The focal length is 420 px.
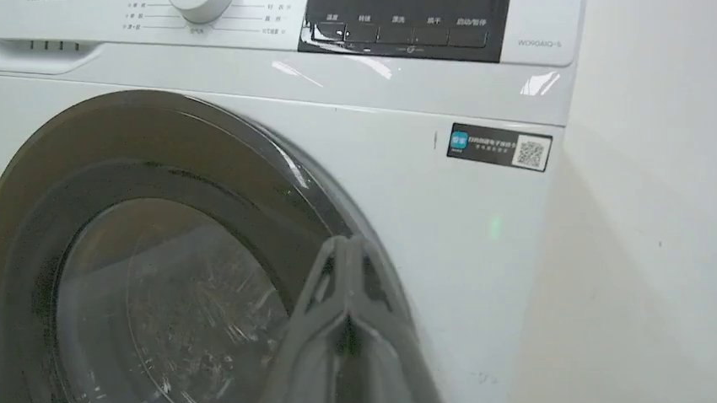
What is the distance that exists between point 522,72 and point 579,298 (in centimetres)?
60.0

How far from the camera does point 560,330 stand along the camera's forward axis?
0.768m

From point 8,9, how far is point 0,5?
0.054 ft

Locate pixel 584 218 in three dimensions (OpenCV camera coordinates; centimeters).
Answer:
(40.3, 3.1, 74.8)

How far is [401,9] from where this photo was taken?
12.98 inches

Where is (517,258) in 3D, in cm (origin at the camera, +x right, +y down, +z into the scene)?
(11.3, 4.1, 29.7)

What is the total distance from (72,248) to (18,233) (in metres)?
0.052

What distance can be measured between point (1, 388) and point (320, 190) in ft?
1.448

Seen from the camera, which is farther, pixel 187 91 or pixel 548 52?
pixel 187 91

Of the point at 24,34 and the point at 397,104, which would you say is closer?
the point at 397,104

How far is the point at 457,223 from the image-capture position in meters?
0.309

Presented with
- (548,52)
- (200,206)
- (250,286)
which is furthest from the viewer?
(250,286)

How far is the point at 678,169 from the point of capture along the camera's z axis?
27.85 inches

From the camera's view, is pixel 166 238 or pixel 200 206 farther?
pixel 166 238

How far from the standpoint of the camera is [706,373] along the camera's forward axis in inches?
28.09

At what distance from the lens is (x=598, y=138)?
0.736 meters

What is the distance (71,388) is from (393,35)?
0.500 metres

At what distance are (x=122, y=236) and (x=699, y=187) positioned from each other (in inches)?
34.22

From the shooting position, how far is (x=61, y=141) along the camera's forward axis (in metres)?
0.371

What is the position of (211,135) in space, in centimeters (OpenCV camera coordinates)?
(-11.8, -5.3, 32.9)

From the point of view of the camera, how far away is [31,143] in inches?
14.93

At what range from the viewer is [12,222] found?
1.305ft

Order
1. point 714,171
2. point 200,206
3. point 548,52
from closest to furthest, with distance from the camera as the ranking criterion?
point 548,52, point 200,206, point 714,171
